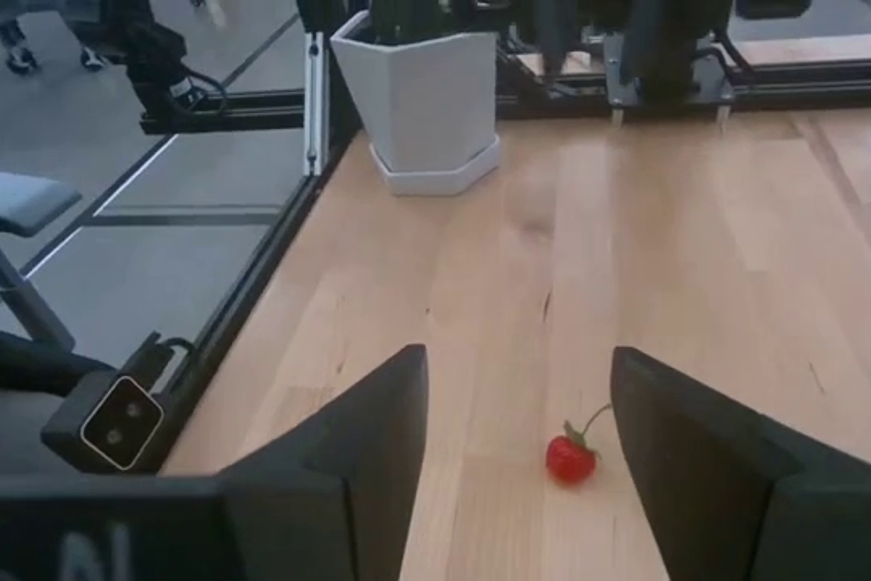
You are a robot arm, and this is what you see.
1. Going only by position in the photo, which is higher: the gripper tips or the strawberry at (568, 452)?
the gripper tips
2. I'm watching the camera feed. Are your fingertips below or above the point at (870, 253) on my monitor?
below
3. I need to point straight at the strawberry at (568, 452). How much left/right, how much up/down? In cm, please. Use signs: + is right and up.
(3.8, -12.5)
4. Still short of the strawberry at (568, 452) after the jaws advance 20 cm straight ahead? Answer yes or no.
no
